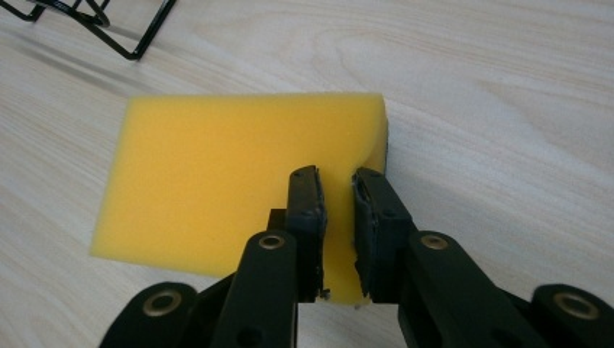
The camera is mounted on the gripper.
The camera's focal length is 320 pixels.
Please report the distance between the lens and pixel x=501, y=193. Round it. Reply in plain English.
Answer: In camera coordinates, pixel x=501, y=193 has a depth of 5 inches.
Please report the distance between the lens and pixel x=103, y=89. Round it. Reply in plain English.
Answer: In camera coordinates, pixel x=103, y=89 has a depth of 7 inches.
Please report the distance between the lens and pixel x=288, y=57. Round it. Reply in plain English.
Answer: In camera coordinates, pixel x=288, y=57 has a depth of 6 inches.
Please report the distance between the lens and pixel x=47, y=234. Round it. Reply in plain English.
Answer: In camera coordinates, pixel x=47, y=234 has a depth of 7 inches.
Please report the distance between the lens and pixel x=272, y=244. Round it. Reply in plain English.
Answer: In camera coordinates, pixel x=272, y=244 has a depth of 3 inches.
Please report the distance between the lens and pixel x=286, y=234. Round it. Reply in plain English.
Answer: In camera coordinates, pixel x=286, y=234 has a depth of 3 inches.
